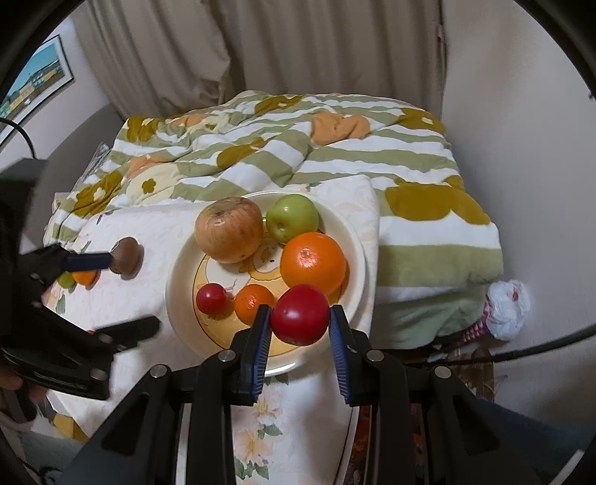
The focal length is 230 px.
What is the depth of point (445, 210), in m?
0.349
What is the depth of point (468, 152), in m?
0.655
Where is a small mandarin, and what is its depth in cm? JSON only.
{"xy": [251, 299], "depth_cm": 18.9}
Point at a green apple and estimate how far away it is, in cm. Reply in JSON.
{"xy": [292, 216], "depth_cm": 21.5}
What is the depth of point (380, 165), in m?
0.583
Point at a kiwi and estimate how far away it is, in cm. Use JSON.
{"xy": [126, 255], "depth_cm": 25.8}
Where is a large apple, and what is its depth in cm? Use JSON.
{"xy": [229, 229], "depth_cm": 20.0}
